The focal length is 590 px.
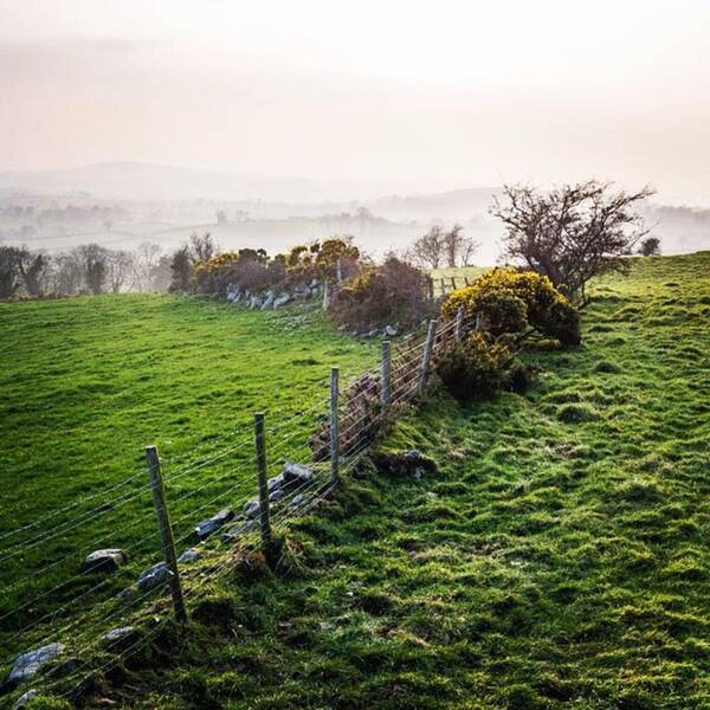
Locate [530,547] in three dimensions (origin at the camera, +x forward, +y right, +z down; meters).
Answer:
(8.57, 2.57, 2.81)

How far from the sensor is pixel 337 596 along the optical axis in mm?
7602

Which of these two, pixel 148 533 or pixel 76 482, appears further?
pixel 76 482

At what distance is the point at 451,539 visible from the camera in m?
8.99

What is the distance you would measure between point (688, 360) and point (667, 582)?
1172 centimetres

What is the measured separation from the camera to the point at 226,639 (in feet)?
22.1

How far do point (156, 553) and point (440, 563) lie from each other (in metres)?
4.64

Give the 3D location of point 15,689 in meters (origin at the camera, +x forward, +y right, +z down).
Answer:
(6.08, -3.51, 3.47)

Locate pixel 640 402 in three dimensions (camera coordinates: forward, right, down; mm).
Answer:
(14234, 6933, 1163)

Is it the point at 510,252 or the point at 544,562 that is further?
the point at 510,252

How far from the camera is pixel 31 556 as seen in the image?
397 inches

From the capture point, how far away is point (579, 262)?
82.3 feet

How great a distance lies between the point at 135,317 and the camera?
117 feet

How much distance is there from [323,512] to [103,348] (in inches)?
828

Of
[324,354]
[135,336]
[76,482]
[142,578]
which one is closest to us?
[142,578]

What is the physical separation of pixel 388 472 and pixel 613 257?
19301mm

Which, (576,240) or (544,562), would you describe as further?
(576,240)

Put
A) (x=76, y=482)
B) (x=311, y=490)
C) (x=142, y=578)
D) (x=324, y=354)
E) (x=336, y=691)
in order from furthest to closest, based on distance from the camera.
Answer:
(x=324, y=354) > (x=76, y=482) > (x=311, y=490) > (x=142, y=578) > (x=336, y=691)

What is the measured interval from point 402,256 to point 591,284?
1043 cm

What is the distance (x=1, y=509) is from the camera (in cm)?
1180

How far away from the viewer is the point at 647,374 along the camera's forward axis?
16422 millimetres

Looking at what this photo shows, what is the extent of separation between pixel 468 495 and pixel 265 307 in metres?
26.0

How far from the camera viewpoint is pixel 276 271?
124 feet
